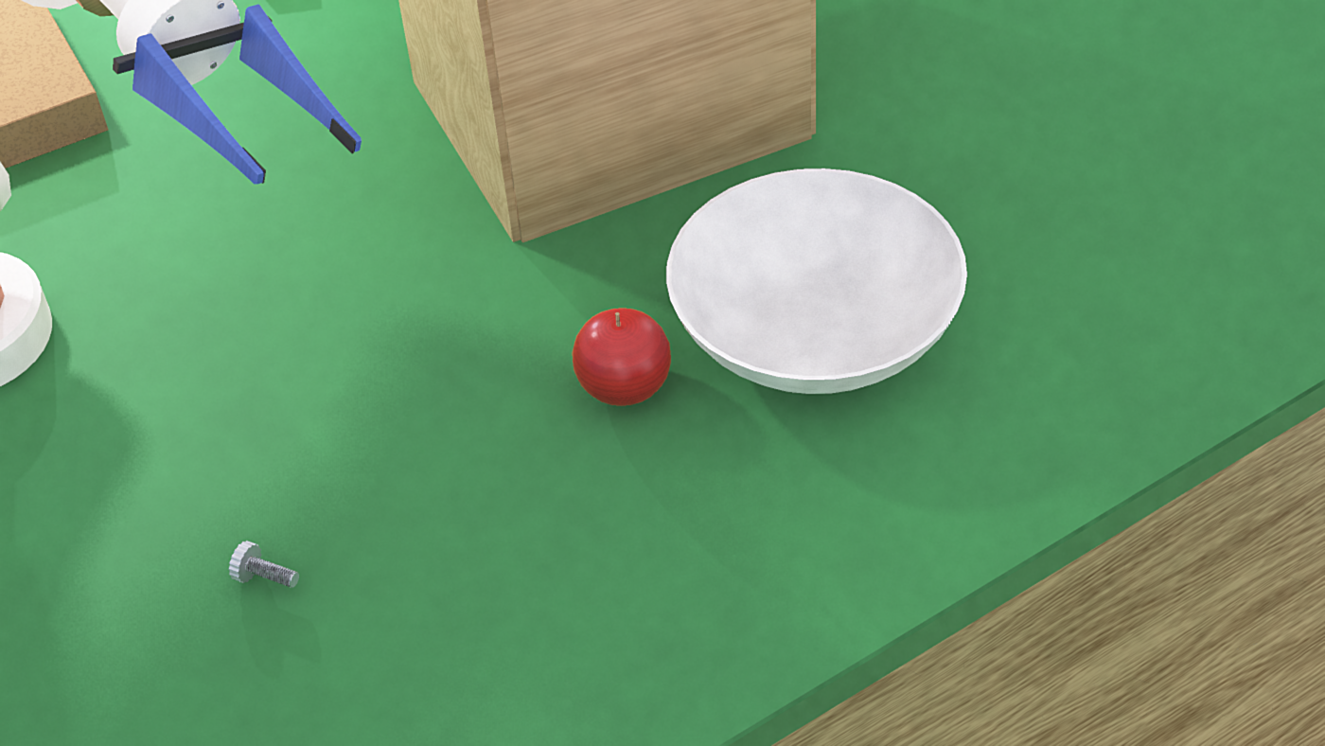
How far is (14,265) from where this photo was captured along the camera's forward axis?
1.378 meters

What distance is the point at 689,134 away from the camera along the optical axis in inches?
55.80

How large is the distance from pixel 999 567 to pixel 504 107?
0.427m

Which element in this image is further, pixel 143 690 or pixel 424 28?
pixel 424 28

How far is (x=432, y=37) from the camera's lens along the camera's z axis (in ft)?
4.665

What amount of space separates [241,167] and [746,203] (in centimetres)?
36.1

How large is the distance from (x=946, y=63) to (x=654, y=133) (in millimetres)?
252

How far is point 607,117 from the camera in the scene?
1374 millimetres

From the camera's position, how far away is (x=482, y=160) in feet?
4.646

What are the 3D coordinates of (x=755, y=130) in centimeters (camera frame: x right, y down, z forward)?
(6.5, -16.8, 144.2)

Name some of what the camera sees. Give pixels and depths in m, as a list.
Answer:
- bowl (816,279): 1.371 m

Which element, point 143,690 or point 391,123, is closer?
point 143,690

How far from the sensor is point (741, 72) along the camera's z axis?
1.400 meters

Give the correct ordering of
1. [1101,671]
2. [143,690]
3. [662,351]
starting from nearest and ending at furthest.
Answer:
[143,690] < [662,351] < [1101,671]

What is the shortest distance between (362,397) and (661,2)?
316 mm

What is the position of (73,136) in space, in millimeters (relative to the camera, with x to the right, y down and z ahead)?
(-427, -171, 1509)

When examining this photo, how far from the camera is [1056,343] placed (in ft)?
4.352

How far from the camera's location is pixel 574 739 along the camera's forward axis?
114.6 centimetres
